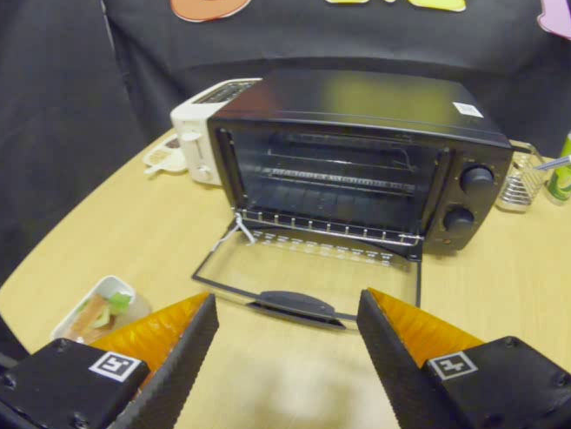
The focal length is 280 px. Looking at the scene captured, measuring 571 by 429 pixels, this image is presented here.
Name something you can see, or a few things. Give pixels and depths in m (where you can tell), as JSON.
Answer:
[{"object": "small plate", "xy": [163, 156], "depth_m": 0.607}, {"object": "black toaster oven", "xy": [365, 157]}, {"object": "wooden table", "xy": [534, 297]}, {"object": "dark handle", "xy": [295, 303], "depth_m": 0.278}, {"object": "wire holder", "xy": [519, 184]}, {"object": "white pop-up toaster", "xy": [200, 127]}]

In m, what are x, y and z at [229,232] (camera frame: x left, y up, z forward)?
(0.080, -0.031, 0.398)

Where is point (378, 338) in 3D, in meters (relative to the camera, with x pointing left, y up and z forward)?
(-0.040, -0.064, 0.108)

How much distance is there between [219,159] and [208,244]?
148 mm

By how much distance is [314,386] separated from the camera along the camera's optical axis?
230 mm

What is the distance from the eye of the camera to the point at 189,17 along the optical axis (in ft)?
1.811

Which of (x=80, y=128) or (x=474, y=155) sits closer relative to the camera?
(x=474, y=155)

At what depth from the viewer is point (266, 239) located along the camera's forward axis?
1.300 feet

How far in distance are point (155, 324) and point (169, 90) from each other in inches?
33.45

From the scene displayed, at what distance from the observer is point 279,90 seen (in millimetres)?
340

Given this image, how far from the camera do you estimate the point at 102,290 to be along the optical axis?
283mm

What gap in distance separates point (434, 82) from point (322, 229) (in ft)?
1.031

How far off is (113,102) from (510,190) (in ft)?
3.653

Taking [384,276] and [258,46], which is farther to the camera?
[258,46]

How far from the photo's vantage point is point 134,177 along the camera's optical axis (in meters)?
0.571

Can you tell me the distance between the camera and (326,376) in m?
0.239

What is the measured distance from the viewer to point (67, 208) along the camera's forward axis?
0.716 meters

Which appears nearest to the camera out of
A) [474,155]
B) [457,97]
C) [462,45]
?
[474,155]
